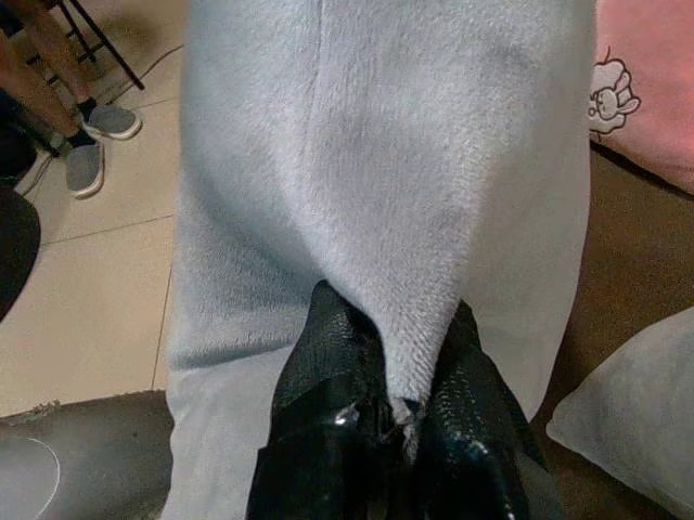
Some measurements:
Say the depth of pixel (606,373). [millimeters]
I'd say 367 mm.
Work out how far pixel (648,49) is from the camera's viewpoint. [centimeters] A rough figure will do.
I'd estimate 43 cm.
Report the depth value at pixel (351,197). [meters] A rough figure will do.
The camera is 0.07 m from pixel (351,197).
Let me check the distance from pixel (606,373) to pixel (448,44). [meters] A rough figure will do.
About 0.38 m.
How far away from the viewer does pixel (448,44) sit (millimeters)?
Pixel (448,44) sits about 72 mm away.
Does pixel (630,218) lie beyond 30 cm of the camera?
Yes.
